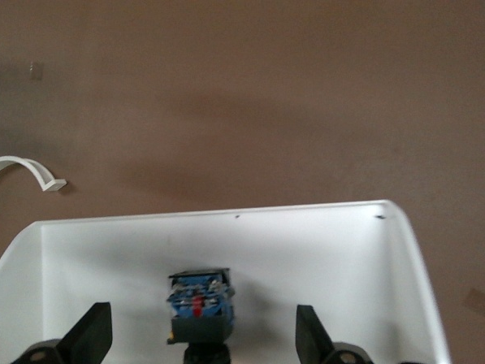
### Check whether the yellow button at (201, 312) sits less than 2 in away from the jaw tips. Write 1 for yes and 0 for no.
1

